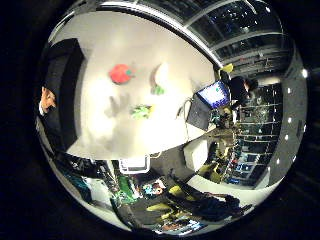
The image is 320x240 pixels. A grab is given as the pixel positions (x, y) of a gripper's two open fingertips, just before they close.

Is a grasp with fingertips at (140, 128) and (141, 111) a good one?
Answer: No

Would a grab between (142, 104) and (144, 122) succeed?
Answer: Yes

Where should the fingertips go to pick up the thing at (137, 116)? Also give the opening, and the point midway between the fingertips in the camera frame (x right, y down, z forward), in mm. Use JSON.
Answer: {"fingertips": [[140, 104], [147, 120]], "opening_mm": 84, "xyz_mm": [-122, 62, 346]}

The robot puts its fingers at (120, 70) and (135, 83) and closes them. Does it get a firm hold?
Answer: No

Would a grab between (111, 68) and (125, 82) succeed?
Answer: Yes

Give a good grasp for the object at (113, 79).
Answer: [[112, 68], [125, 81]]

